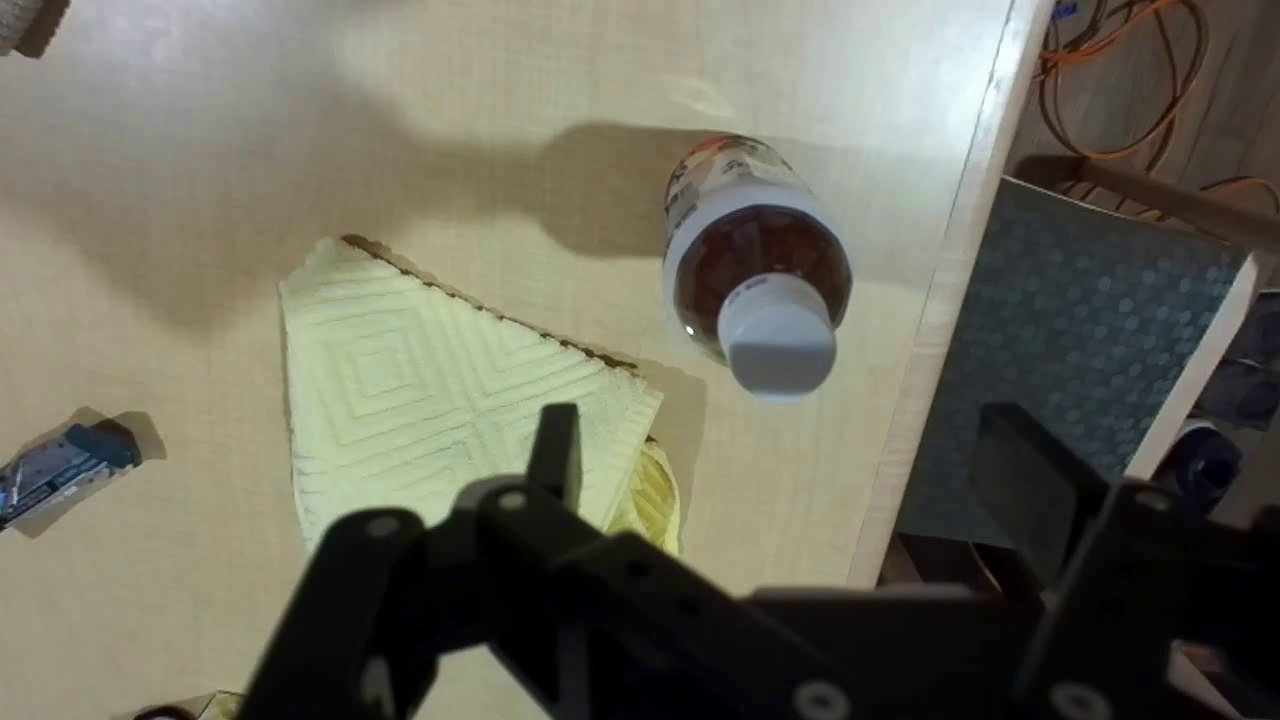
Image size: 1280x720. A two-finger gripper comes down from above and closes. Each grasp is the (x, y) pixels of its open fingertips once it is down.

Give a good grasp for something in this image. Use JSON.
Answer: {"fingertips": [[669, 330], [852, 245]]}

